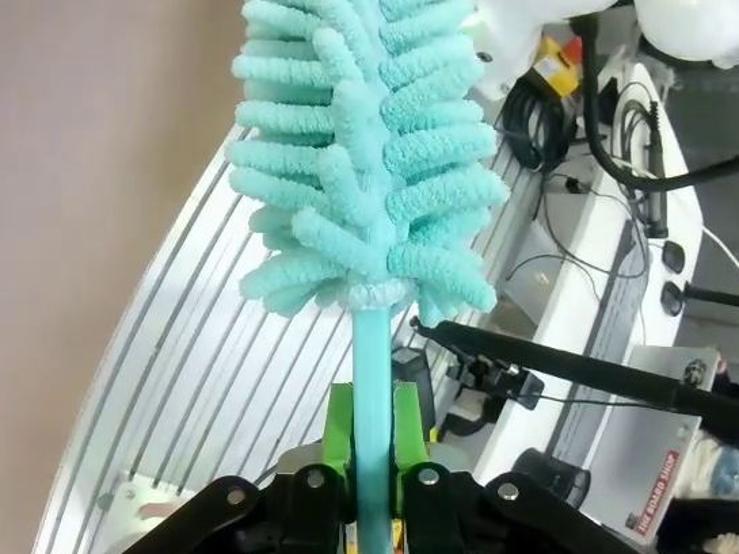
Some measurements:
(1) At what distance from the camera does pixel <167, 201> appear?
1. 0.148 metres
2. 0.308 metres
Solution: 2
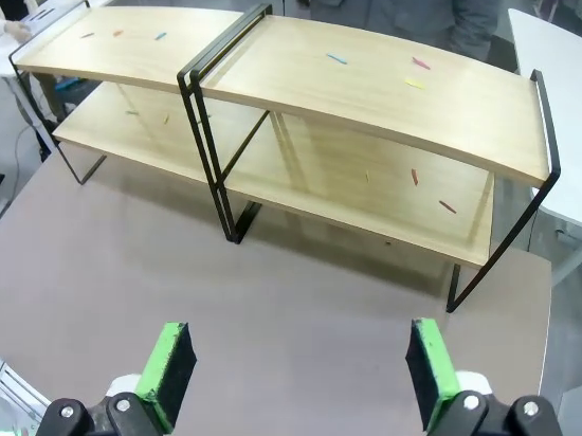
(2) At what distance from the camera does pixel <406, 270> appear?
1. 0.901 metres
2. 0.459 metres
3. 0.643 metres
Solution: 3
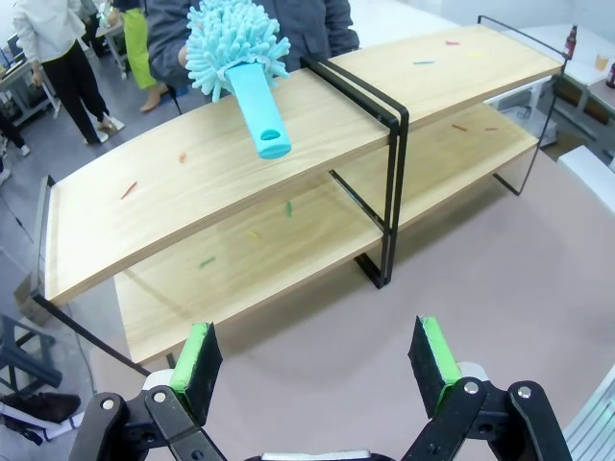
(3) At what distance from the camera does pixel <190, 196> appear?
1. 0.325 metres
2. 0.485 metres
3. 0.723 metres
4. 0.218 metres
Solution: 1
